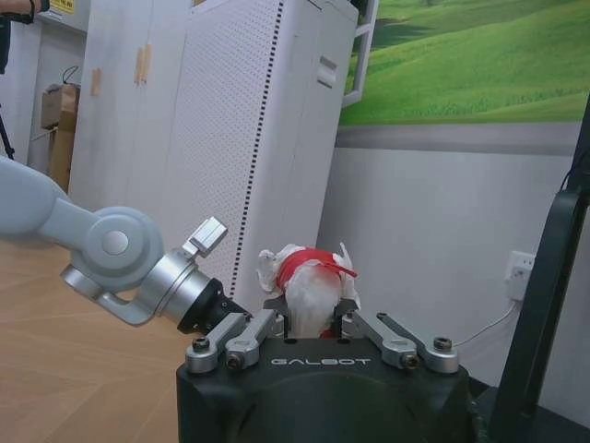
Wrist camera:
Camera-to-point at (191, 64) range? Use cm. Return JSON. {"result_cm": 123.2}
distance camera the point at (477, 341)
Use cm. Return JSON. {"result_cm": 100.7}
Depth of the point at (213, 148) from the viewer? Use cm. Return JSON. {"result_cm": 109.1}
Answer this for the image: the point at (572, 373) closer to the camera than the point at (469, 322)? Return JSON. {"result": true}
